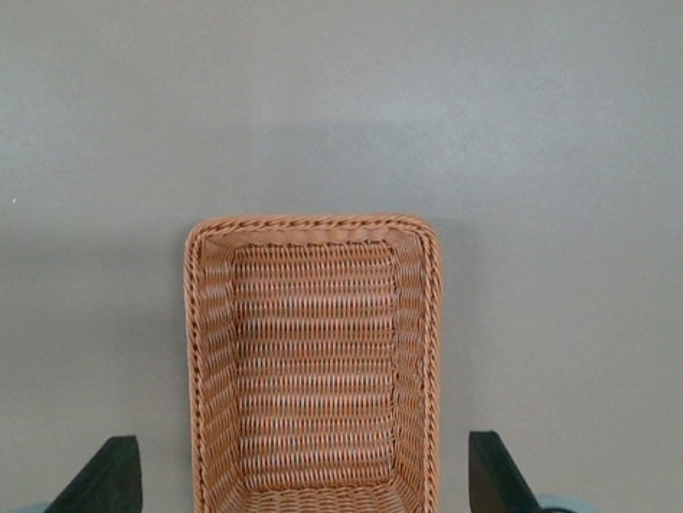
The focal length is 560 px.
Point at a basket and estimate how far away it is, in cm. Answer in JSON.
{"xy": [314, 313], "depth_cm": 58.7}
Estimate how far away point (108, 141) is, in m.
0.575
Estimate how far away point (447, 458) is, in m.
0.609
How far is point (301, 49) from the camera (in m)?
0.565
